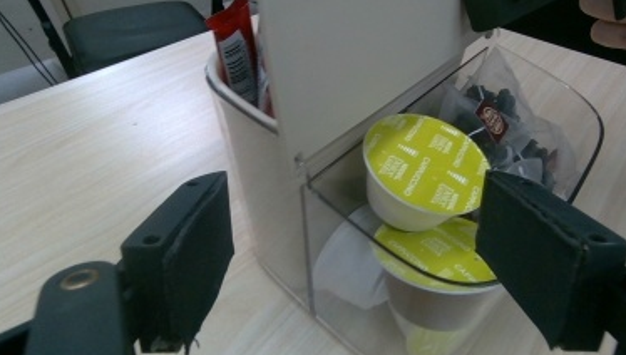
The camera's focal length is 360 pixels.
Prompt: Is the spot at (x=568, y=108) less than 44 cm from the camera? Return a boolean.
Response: true

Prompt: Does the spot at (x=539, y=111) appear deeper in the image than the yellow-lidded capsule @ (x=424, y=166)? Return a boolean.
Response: true

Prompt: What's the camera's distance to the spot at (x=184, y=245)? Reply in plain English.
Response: The spot at (x=184, y=245) sits about 7.0 cm away.

